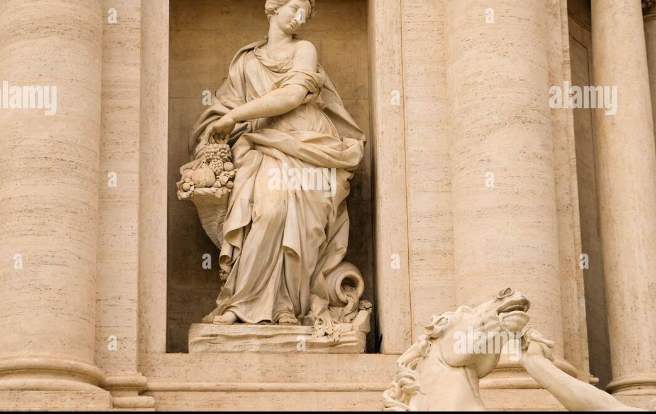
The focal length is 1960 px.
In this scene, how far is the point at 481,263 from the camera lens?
19568 millimetres

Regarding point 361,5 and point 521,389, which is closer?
point 521,389

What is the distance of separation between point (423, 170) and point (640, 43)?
3.30 metres

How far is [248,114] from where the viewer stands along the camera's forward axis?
67.3 feet

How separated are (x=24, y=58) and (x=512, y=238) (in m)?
5.19

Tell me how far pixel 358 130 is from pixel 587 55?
4175mm

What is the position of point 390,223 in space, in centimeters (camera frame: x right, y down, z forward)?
(65, 17, 2045)

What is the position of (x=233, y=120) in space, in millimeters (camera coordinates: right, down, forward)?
(-987, -905, 20552)

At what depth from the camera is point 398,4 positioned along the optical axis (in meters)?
21.3

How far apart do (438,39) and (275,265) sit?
121 inches

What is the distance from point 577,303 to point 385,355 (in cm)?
210

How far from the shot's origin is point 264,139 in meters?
20.6

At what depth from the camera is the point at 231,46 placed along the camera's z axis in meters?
22.5

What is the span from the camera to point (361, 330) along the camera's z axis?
19.9 metres

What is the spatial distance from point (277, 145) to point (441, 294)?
233 centimetres

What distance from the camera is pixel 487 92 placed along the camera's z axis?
2015cm

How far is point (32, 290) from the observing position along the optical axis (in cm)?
1871

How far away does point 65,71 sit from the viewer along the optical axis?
19.5 meters

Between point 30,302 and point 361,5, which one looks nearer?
point 30,302

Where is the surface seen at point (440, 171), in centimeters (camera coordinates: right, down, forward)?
(117, -37, 2047)
